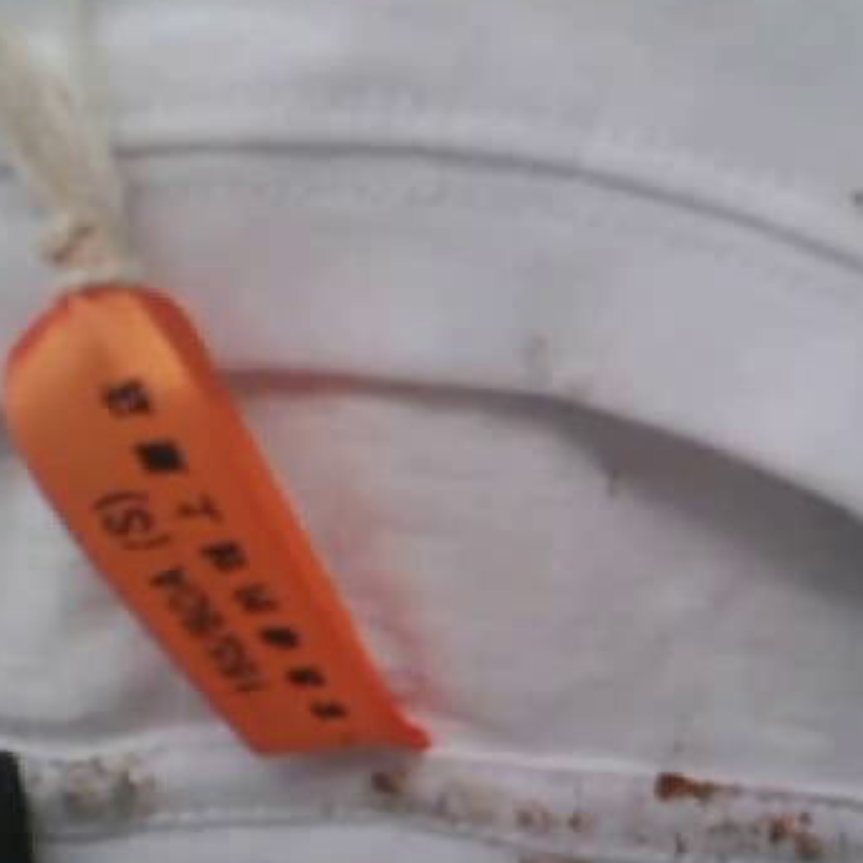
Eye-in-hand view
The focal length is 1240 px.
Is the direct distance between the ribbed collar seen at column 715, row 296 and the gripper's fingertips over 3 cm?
Yes.
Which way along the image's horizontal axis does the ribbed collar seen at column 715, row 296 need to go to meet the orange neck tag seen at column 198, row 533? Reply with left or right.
left
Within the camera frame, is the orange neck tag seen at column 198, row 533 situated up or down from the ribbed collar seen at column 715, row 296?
down
